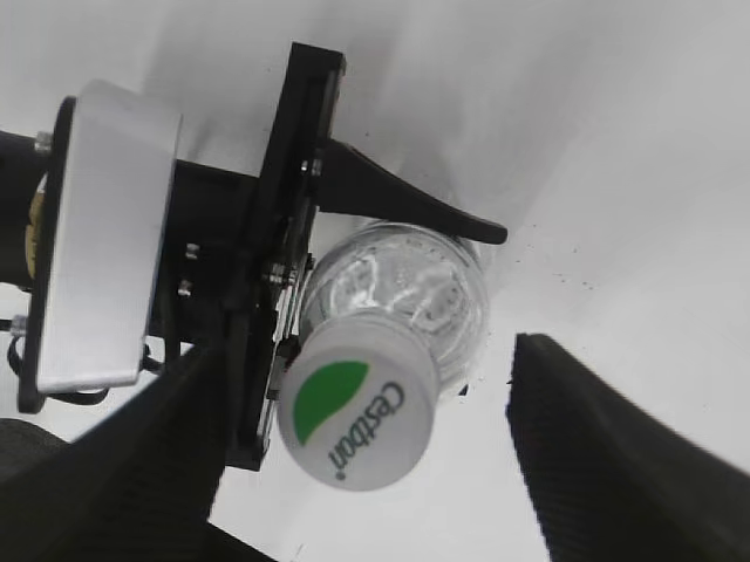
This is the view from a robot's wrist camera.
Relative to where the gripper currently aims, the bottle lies 1 cm right and 1 cm up.
